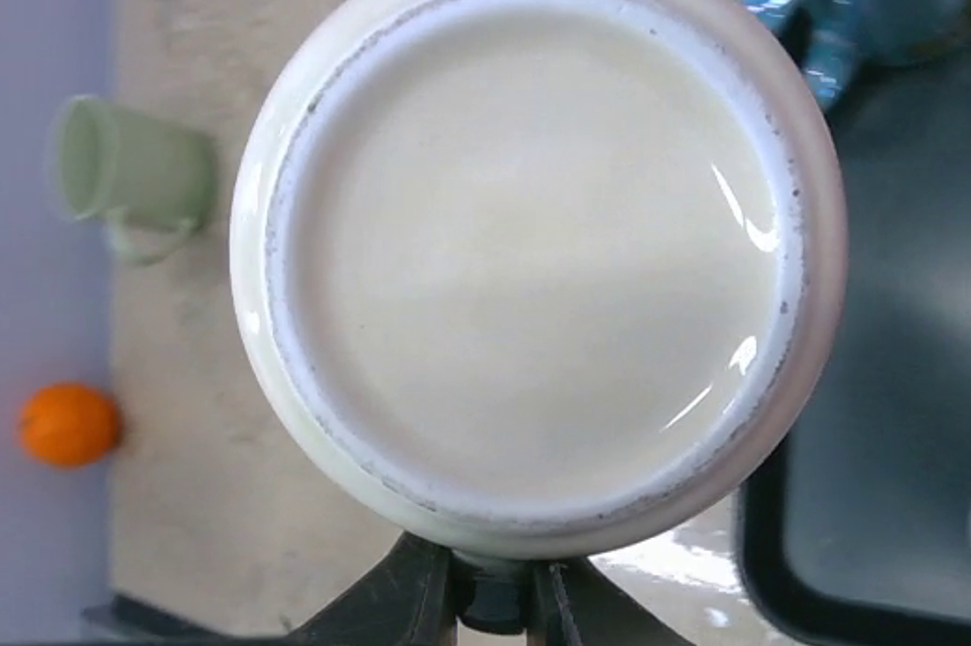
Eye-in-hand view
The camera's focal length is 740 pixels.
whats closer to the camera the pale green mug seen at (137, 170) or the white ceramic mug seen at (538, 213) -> The white ceramic mug.
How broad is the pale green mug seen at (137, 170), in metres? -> 0.116 metres.
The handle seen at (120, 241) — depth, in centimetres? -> 51.4 centimetres.
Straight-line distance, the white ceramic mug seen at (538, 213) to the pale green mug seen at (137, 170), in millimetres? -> 515 millimetres.
